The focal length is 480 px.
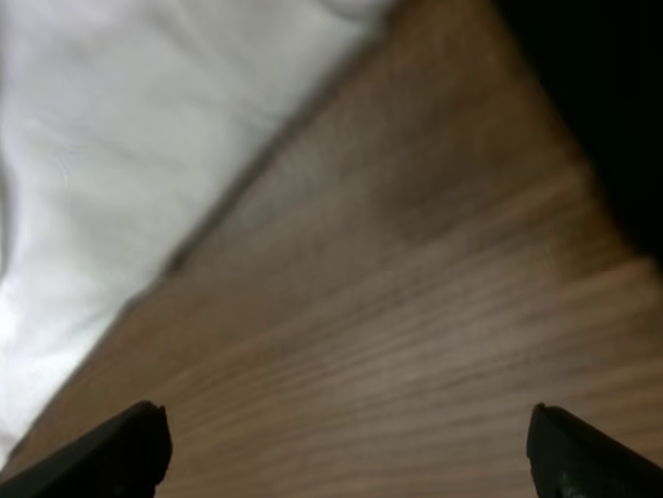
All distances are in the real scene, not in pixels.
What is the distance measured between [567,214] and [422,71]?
0.04 m

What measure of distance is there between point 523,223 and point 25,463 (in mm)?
383

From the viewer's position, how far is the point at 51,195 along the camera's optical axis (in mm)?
163

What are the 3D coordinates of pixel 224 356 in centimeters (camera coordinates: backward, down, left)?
(-17.3, 3.9, 3.8)

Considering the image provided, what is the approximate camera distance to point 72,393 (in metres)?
0.24

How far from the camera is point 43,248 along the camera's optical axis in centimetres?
18.3

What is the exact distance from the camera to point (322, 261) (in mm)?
131

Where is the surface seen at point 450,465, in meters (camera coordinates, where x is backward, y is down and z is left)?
(-0.156, 0.072, -0.040)

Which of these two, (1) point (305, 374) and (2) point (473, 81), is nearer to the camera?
(2) point (473, 81)

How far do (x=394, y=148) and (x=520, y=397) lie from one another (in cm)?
7.8

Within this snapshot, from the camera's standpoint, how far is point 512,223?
0.10m

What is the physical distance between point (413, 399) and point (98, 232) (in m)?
0.12

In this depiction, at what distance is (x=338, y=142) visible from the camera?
11.0cm

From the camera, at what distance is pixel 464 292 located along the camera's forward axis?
11.8 cm

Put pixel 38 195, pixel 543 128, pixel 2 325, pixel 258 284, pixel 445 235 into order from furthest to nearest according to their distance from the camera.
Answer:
pixel 2 325 → pixel 38 195 → pixel 258 284 → pixel 445 235 → pixel 543 128

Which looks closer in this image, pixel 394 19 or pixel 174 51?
pixel 394 19

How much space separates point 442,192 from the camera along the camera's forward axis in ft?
0.35

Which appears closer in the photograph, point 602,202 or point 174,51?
point 602,202

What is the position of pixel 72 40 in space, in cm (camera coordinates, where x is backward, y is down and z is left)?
(-12.5, -5.4, 6.7)

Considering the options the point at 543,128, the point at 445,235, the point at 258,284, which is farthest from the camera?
the point at 258,284

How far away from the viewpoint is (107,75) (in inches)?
4.97

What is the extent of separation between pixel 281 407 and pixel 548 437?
0.11m
